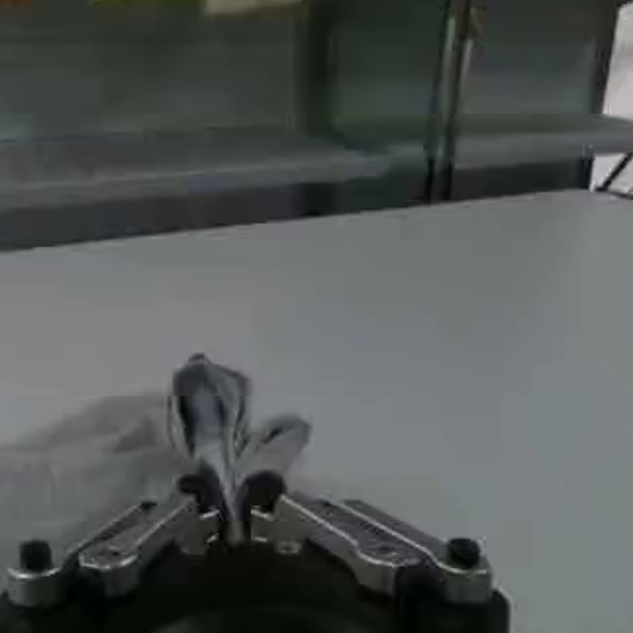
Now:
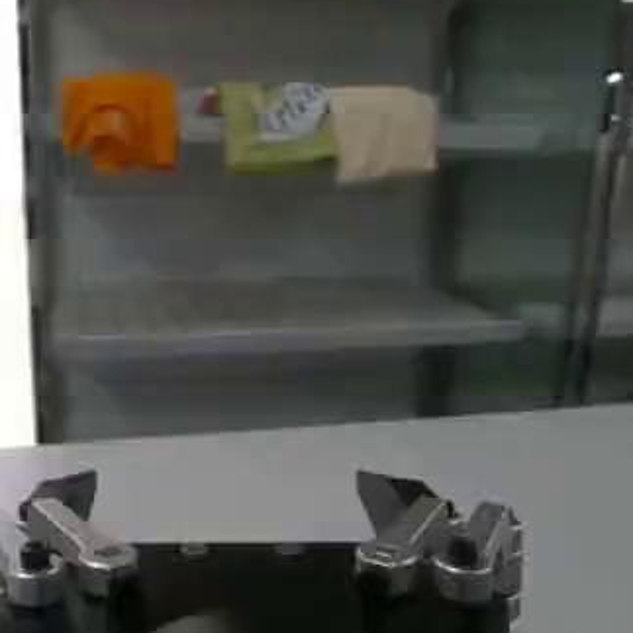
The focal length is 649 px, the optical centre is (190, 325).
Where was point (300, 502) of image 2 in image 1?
[165, 288]
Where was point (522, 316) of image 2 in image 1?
[386, 153]
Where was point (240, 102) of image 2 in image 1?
out of view
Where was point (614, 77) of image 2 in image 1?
out of view
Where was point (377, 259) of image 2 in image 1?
[253, 107]
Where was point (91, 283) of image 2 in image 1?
out of view
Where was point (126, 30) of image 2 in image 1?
out of view
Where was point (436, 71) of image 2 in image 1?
out of view
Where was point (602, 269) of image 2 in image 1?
[458, 100]
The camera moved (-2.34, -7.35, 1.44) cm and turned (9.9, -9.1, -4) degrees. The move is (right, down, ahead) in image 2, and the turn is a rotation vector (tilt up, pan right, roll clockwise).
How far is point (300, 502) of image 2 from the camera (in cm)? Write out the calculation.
In image 1: (165, 288)
Lens distortion: small
With the camera's turn undone = (165, 288) rotated by (-9.9, 9.1, 4) degrees = (267, 403)
Shift in y = 403 - 502 = -99 px
Pixels from centre = 403 - 325 = 78 px
Depth = (focal length * move down - pixels from centre * move ahead) / shift = (649 * (-7.35) - 78 * 1.44) / (-99) = (-4770.15 - 112.32) / (-99) = -4882.47 / (-99) = 49.3 cm
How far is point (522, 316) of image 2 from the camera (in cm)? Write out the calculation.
In image 1: (386, 153)
Lens distortion: small
With the camera's turn undone = (386, 153) rotated by (-9.9, 9.1, 4) degrees = (506, 280)
Shift in y = 280 - 316 = -36 px
Pixels from centre = 280 - 325 = -45 px
Depth = (focal length * move down - pixels from centre * move ahead) / shift = (649 * (-7.35) - (-45) * 1.44) / (-36) = (-4770.15 - (-64.8)) / (-36) = -4705.35 / (-36) = 130.7 cm
